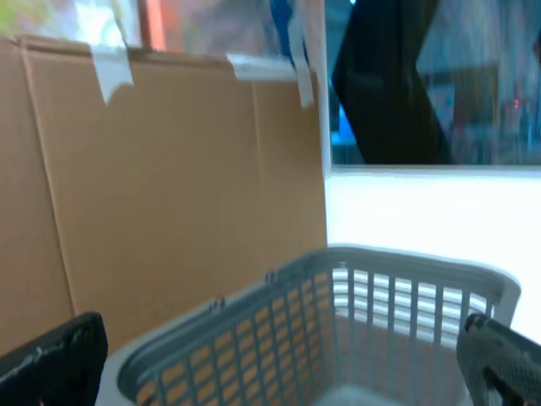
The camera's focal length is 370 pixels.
Between the surface at column 82, row 243 and the surface at column 462, row 214, the one lying at greater depth is the surface at column 462, row 214.
The surface at column 113, row 372 is at a depth of 13.8 inches.
The surface at column 182, row 192 is at a depth of 23.5 inches.
From the surface at column 12, row 275 to the surface at column 170, row 54 it is 14.6 inches.
Of the surface at column 315, row 165 and the surface at column 12, row 275, the one nearer the lens is the surface at column 12, row 275.
From the viewpoint of this photo, the surface at column 170, row 54 is 22.2 inches away.
The straight-line distance between the surface at column 113, row 372 and the surface at column 462, row 214 is 26.2 inches.
Measured in 3D, the distance from the surface at column 315, row 165 to the surface at column 82, row 243 is 21.2 inches.
